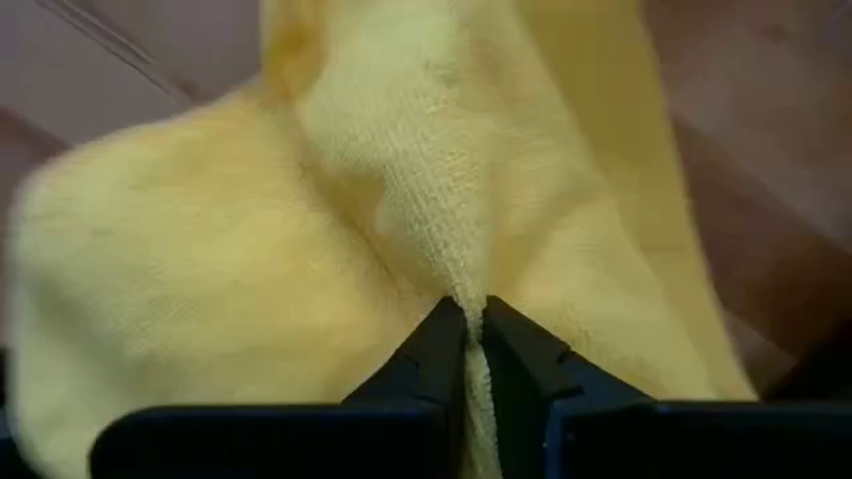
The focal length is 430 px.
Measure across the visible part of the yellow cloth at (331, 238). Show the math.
Actual span ≈ 21.4 cm
Endpoints: (17, 239), (693, 237)
Span in the image = √((693 − 17)² + (239 − 237)²) = 676 px
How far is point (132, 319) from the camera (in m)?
0.118
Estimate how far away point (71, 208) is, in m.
0.118
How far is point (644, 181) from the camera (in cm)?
15.3
